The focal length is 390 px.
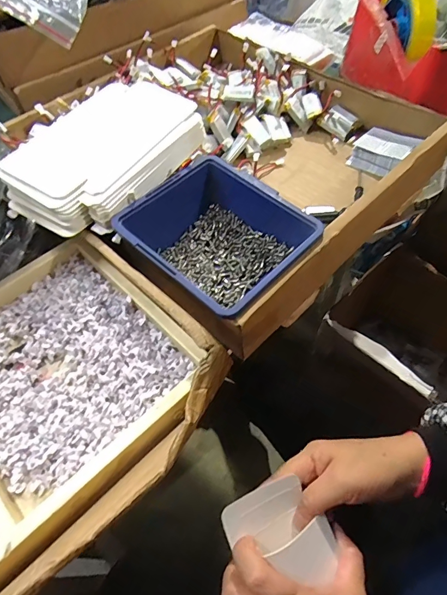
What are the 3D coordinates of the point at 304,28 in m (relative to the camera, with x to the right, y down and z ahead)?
(0.248, -0.819, 1.166)

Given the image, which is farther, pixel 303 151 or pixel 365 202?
pixel 303 151

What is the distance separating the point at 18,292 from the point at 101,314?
3.43 inches

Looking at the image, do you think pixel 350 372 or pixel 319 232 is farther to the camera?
pixel 350 372

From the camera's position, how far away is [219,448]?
3.309 ft

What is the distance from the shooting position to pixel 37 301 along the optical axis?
345 millimetres

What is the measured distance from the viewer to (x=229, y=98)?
459mm

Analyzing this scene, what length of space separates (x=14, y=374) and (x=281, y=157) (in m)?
0.360

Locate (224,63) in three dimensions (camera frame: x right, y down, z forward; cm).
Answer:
(0.3, -35.0, 58.1)

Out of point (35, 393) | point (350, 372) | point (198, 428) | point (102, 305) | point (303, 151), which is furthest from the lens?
point (198, 428)

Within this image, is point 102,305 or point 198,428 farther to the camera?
point 198,428

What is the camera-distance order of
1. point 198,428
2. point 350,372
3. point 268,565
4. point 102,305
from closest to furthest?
point 268,565
point 102,305
point 350,372
point 198,428

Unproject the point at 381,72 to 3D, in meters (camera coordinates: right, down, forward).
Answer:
(0.194, -0.276, 0.465)

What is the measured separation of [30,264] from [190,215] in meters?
0.152

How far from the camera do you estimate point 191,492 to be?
37.32 inches

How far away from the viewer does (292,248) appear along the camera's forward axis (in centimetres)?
34.3

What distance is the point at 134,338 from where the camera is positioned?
319mm

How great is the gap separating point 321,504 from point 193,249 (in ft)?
0.797

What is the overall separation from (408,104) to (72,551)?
0.505 meters

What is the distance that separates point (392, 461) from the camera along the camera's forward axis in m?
0.296

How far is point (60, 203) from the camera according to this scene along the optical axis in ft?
1.043

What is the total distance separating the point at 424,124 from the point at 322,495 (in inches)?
16.01

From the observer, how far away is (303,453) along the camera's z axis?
1.054 feet
